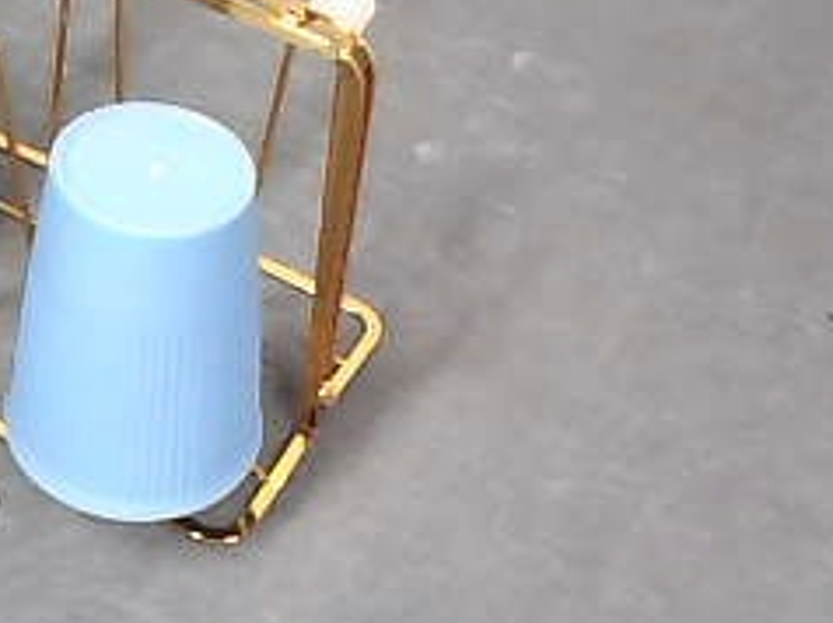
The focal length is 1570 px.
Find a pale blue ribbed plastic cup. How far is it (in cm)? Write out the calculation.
Position in the image: (138, 421)
Opposite edges: (133, 103), (133, 519)
Size in the image = 519 - 103 = 416 px
True size ≈ 12.5 cm
Distance from the camera = focal length · true size / size in the image = 1570 · 12.5 / 416 = 47.2 cm
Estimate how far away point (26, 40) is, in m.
0.667
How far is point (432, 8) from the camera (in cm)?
72.9
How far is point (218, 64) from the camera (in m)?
0.681
